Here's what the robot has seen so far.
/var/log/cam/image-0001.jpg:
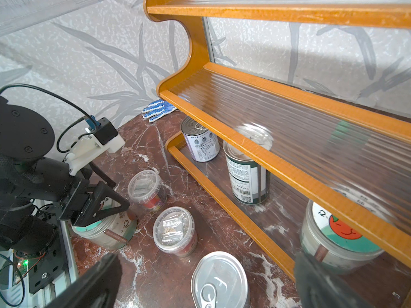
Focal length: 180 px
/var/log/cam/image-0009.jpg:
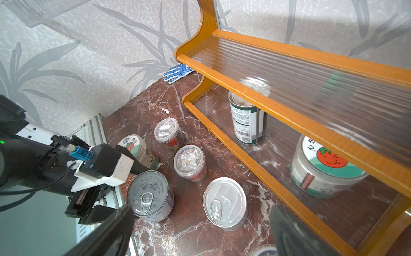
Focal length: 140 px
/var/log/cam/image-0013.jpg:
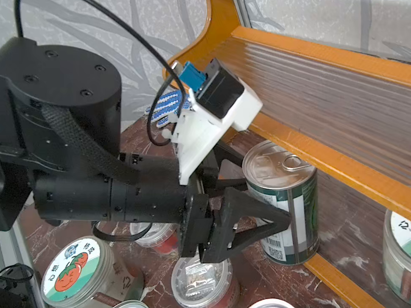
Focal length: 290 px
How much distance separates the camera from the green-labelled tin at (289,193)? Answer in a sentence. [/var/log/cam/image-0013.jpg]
Looking through the camera, the green-labelled tin at (289,193) is about 25.8 centimetres away.

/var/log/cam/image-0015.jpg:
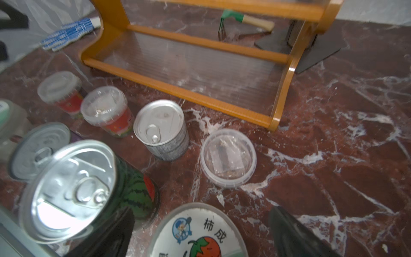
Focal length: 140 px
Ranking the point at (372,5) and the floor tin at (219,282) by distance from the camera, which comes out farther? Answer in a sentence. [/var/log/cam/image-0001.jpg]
Of the point at (372,5) and the floor tin at (219,282), the camera is farther from the floor tin at (219,282).

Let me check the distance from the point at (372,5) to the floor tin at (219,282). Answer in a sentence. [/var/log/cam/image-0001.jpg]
The real-world distance between the point at (372,5) and the floor tin at (219,282) is approximately 29.3 centimetres.

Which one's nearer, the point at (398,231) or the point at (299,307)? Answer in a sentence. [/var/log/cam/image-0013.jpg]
From the camera's viewpoint, the closer of the point at (398,231) and the point at (299,307) is the point at (398,231).

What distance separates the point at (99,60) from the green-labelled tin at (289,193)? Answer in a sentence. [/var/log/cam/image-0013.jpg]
The Euclidean distance from the point at (99,60) to the green-labelled tin at (289,193) measures 17.7 centimetres.

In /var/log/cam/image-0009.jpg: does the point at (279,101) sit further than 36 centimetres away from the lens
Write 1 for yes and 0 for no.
0

